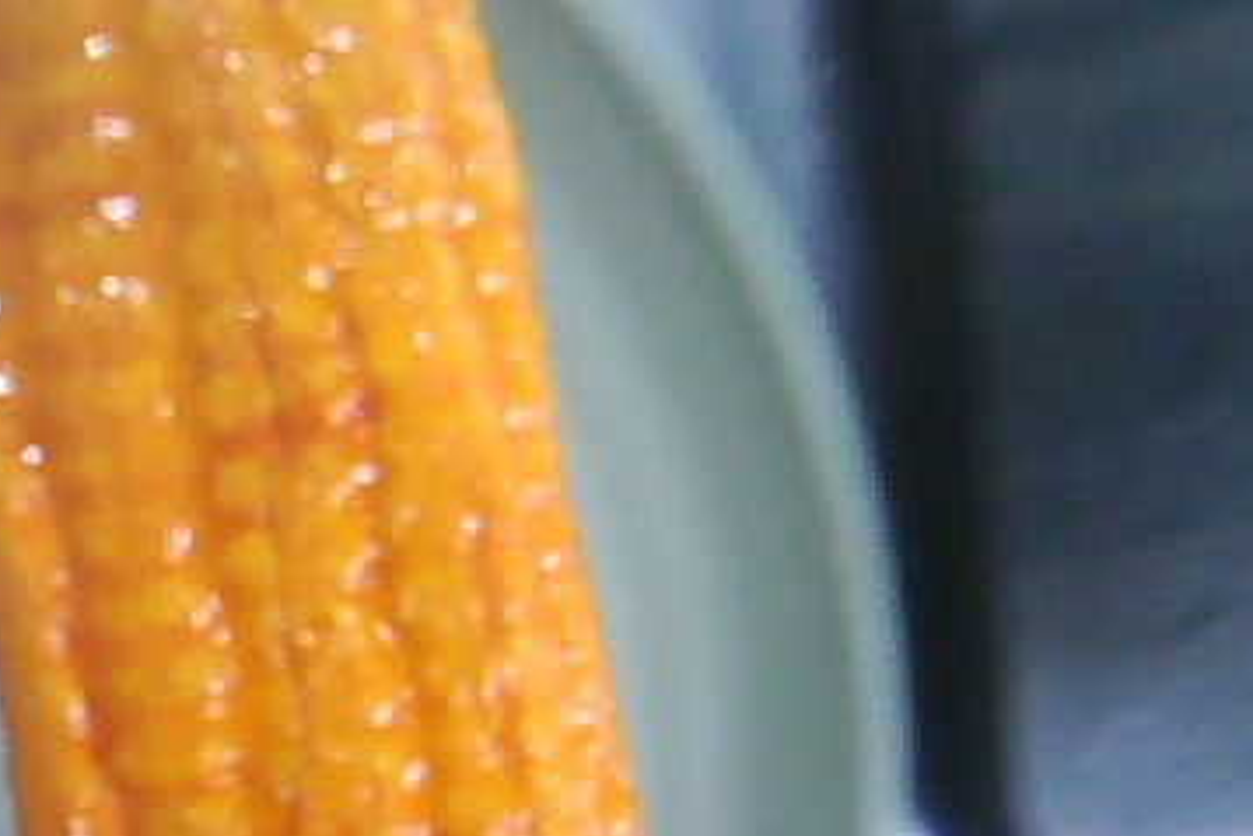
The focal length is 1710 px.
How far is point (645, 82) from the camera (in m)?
0.174
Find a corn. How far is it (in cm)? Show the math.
Pixel: (201, 183)
Endpoints: (11, 754), (599, 643)
Apparent size = √((599 − 11)² + (754 − 643)²) = 598 px
True size ≈ 3.3 cm
Depth = focal length × true size ÷ apparent size = 1710 × 3.3 ÷ 598 = 9.4 cm
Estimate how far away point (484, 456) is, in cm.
9.4
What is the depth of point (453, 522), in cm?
9.3
